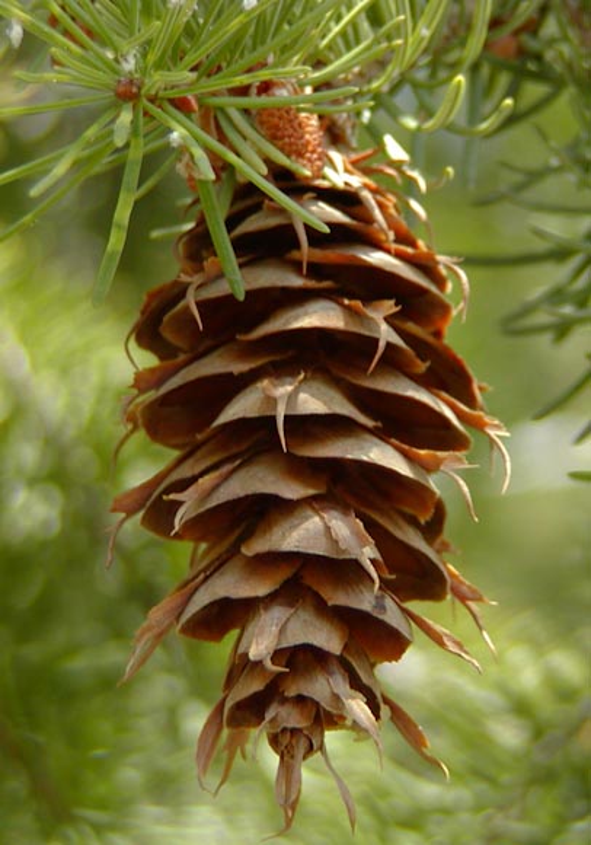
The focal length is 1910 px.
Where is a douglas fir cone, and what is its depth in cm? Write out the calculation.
Pixel: (306, 452)
Endpoints: (288, 825), (312, 120)
Size in pixels = √((312 - 288)² + (825 - 120)²) = 705 px
Actual size ≈ 7.4 cm
Distance from the camera = focal length · actual size / size in pixels = 1910 · 7.4 / 705 = 20.0 cm
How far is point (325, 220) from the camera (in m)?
0.204
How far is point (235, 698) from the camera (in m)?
0.189
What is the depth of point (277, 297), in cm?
20.6
